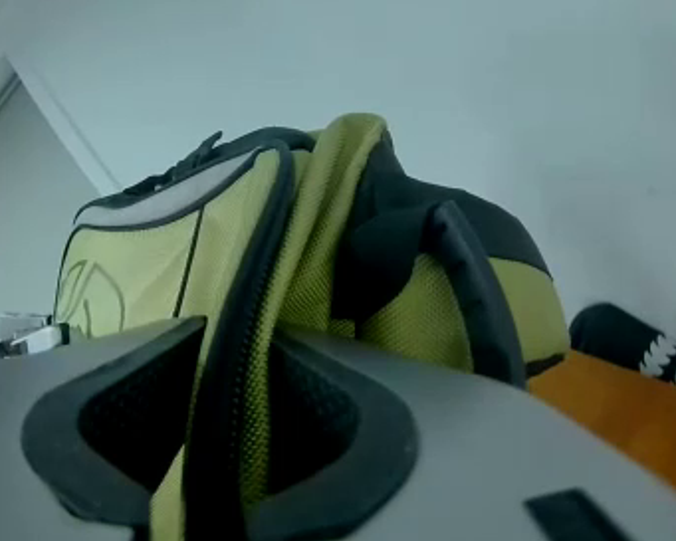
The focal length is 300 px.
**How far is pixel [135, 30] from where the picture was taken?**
83 centimetres.

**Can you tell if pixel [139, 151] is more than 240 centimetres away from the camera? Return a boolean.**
False

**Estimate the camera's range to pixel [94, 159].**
100 centimetres.

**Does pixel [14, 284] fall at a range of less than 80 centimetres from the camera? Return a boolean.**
False

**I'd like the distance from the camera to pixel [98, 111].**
92 centimetres.

